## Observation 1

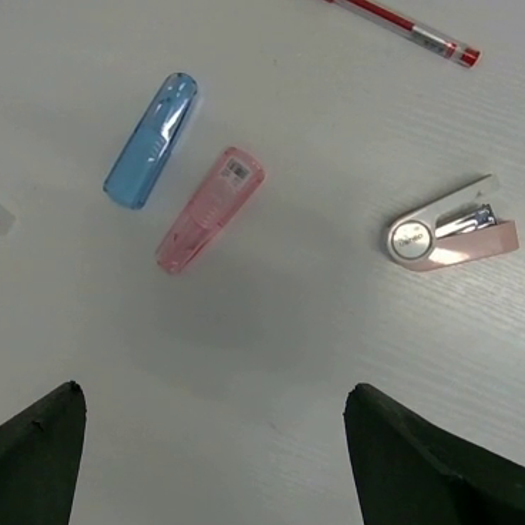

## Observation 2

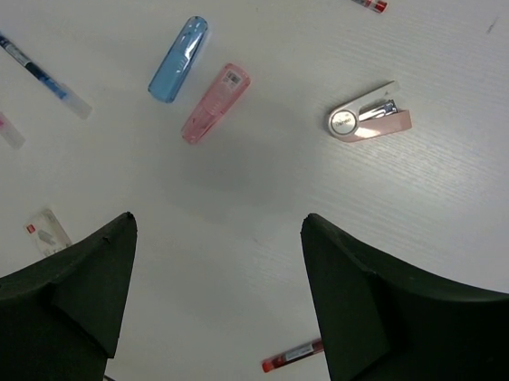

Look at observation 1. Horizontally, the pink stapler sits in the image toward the right.
